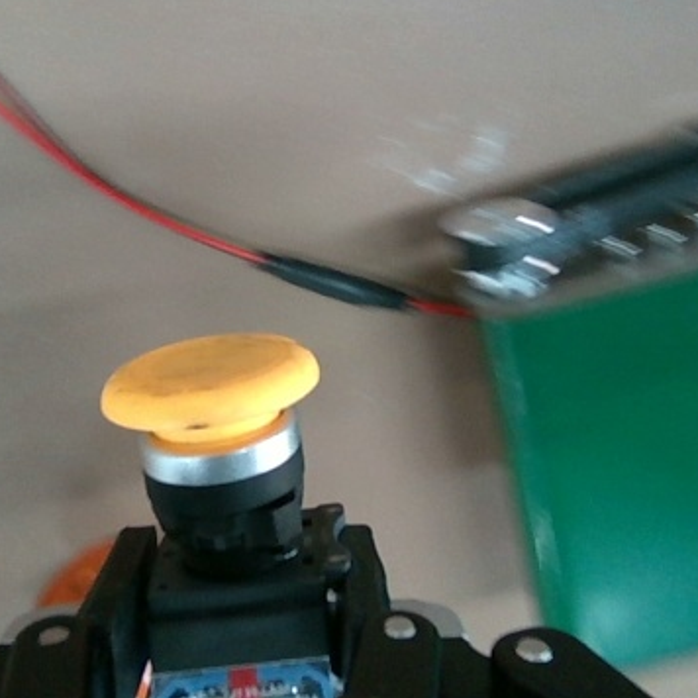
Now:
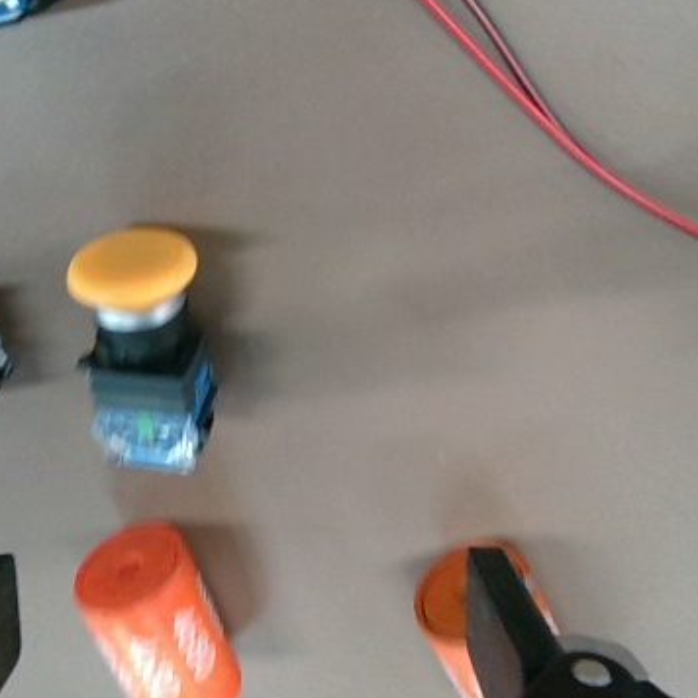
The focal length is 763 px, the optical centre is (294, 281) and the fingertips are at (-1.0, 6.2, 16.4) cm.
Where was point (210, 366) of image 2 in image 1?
out of view
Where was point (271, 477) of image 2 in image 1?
out of view
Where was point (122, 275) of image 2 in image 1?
out of view
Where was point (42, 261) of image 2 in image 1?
out of view
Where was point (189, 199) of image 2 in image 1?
out of view
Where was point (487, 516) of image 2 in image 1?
[105, 519]
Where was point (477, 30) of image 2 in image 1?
out of view
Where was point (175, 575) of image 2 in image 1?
out of view
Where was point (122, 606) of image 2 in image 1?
out of view
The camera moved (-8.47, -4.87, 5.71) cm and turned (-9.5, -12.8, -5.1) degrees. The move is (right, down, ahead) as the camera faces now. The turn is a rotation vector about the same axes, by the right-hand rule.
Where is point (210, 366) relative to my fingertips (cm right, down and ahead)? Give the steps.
Match in image 1: out of view, so can't triangulate
Estimated depth ≈ 26.5 cm
Right of the camera = (x - centre x) * depth / focal length = (210 - 294) * 26.5 / 763 = -2.9 cm
Down from the camera = (y - centre y) * depth / focal length = (366 - 281) * 26.5 / 763 = 3.0 cm
From the fingertips = (right, down, depth) - fingertips = (-2.9, 3.0, 26.5) - (-1.0, 6.2, 16.4) = (-1.9, -3.2, 10.1) cm
Between the fingers? no
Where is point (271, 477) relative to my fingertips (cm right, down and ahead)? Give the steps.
Match in image 1: out of view, so can't triangulate
Estimated depth ≈ 29.2 cm
Right of the camera = (x - centre x) * depth / focal length = (271 - 294) * 29.2 / 763 = -0.9 cm
Down from the camera = (y - centre y) * depth / focal length = (477 - 281) * 29.2 / 763 = 7.5 cm
From the fingertips = (right, down, depth) - fingertips = (-0.9, 7.5, 29.2) - (-1.0, 6.2, 16.4) = (0.1, 1.3, 12.8) cm
Between the fingers? no
